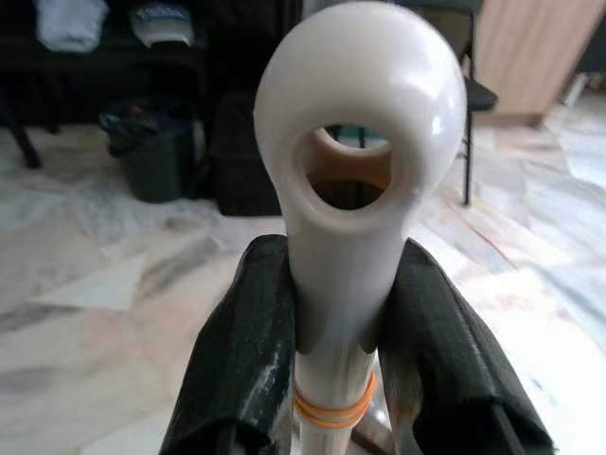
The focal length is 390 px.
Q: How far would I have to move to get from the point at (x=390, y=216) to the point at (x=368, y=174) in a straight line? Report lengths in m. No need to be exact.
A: roughly 0.01 meters
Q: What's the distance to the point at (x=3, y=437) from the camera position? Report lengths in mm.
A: roughly 787 millimeters
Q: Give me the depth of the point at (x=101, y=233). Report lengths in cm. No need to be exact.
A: roughly 113 centimeters
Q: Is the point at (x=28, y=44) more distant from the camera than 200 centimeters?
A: nope
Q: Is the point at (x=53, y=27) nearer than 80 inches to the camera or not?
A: yep
